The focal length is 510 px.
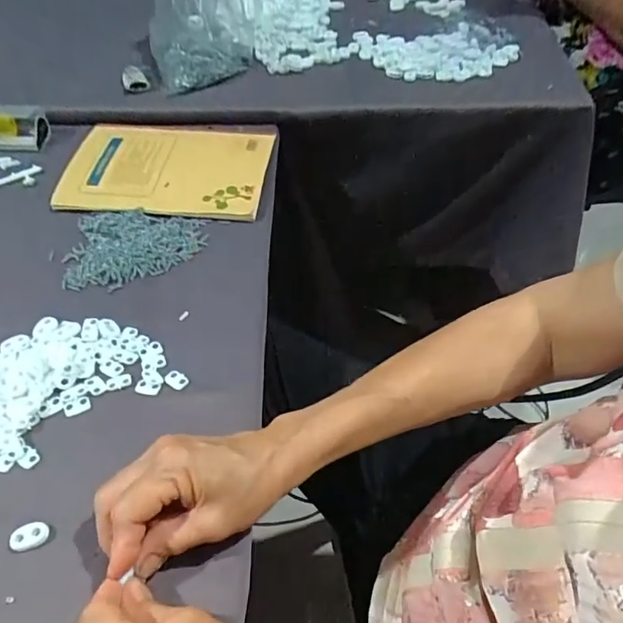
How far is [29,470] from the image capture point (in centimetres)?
36.1

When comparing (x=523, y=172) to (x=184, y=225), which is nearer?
(x=184, y=225)

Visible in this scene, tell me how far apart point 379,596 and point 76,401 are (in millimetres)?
273

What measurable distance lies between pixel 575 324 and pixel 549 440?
88 millimetres

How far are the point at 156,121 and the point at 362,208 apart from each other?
286 millimetres

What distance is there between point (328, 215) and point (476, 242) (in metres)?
0.241

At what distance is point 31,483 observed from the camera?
354mm

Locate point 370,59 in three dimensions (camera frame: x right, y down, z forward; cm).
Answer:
(8.4, -33.4, 72.9)

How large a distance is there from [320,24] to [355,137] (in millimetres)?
264

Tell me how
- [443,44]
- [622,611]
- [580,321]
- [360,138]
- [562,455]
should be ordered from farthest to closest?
[443,44], [360,138], [580,321], [562,455], [622,611]

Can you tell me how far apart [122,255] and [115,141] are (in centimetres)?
18.7

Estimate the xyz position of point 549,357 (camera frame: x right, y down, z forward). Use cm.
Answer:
(16.6, 3.4, 34.8)

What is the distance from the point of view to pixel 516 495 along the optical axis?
0.273 metres

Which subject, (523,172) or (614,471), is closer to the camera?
(614,471)

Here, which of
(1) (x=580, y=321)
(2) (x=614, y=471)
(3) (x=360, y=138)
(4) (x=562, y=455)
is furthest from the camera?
(3) (x=360, y=138)

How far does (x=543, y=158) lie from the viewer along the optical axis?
70.3cm

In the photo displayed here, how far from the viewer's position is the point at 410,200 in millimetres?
736

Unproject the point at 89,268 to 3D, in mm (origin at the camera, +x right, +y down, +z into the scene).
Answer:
(-201, -36, 489)

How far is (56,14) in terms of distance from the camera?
125.3 cm

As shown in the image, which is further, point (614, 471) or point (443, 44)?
point (443, 44)

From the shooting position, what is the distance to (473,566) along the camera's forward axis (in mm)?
269

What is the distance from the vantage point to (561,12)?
2.679ft

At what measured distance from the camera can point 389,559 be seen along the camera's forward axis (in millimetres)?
388
